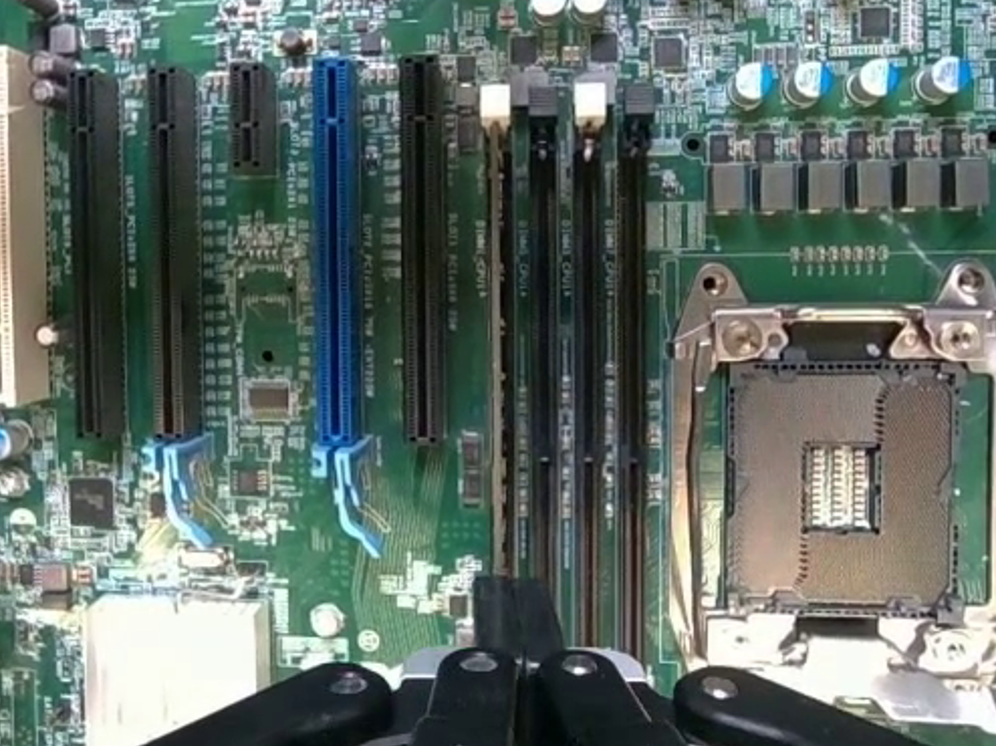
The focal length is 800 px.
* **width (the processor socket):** 0.05 m
